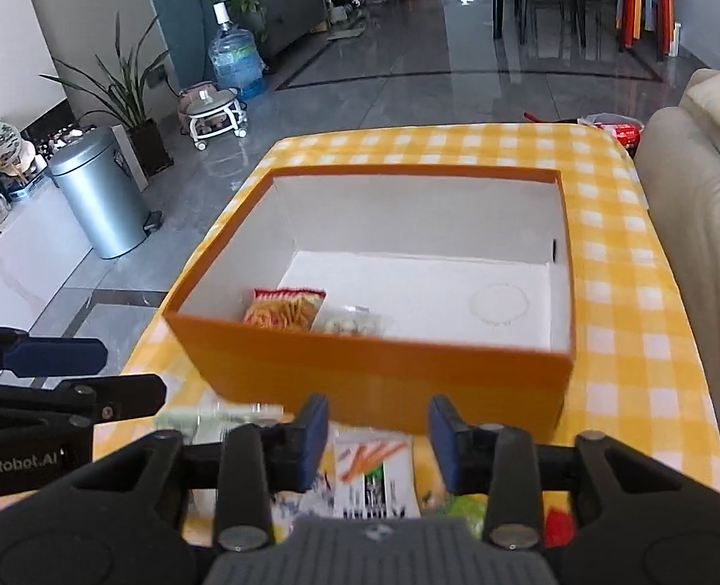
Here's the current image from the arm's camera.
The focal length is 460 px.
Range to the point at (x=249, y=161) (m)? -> Around 1.724 meters.
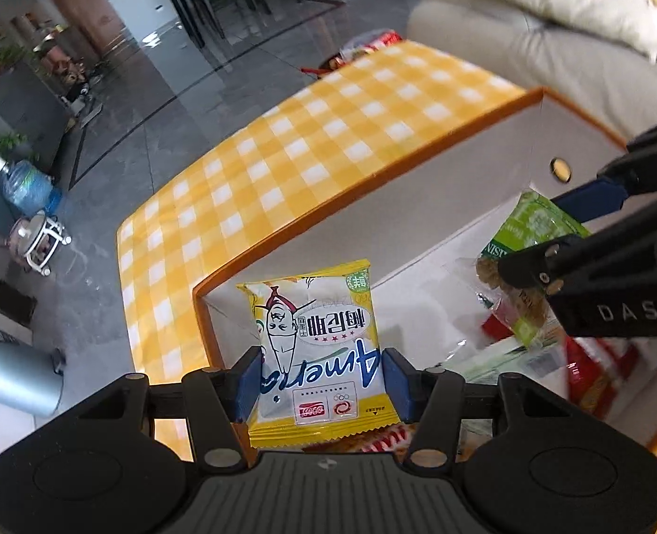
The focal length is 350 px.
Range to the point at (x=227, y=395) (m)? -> Around 0.099 meters.
